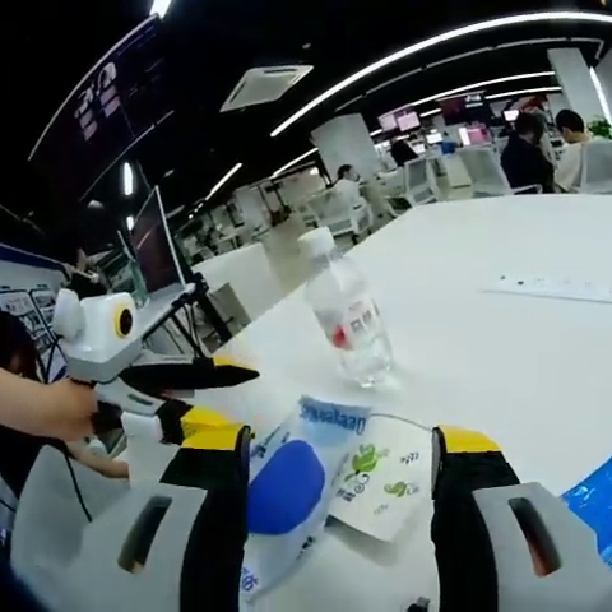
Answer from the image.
Suppose two grippers wait at opposite side edges of the image. Which one, right or left, has the shorter reach to the white power strip?
=> right
Drawing a vertical divider line midway between the white power strip and the bottle at (338, 293), which side of it is the bottle at (338, 293) on, left or right?
=> left
